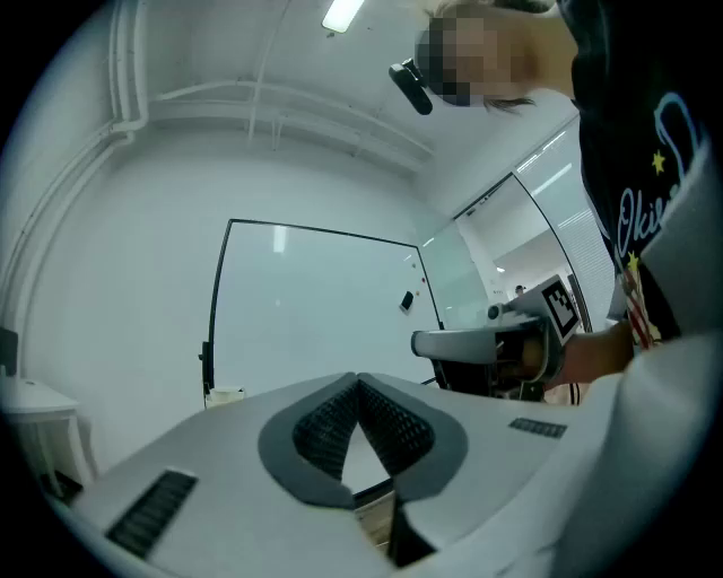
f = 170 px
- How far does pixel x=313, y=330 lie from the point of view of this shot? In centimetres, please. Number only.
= 63.8
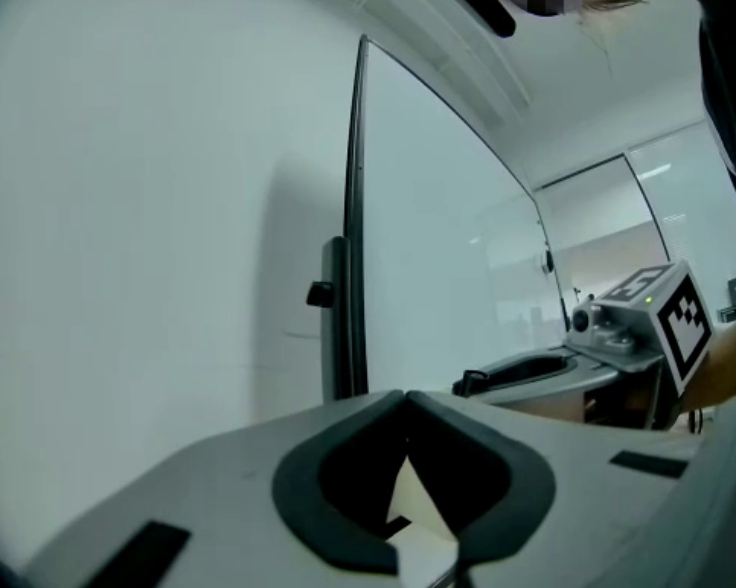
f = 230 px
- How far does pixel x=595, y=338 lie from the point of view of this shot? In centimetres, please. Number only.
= 11.5
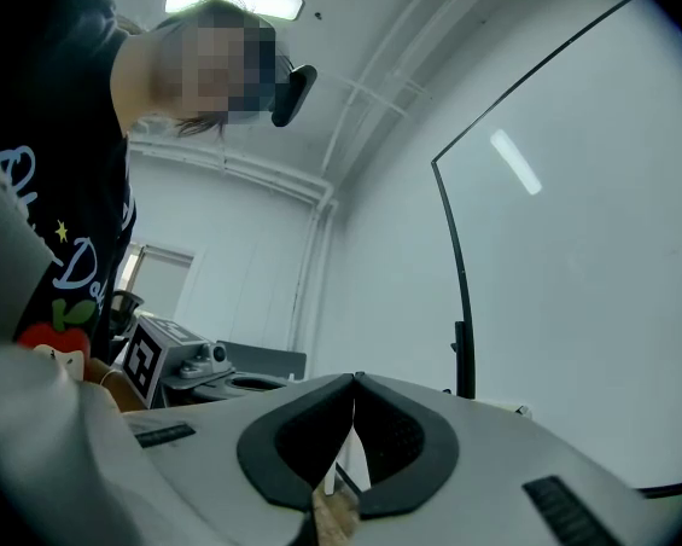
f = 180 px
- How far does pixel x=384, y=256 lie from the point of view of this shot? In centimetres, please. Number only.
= 126.0
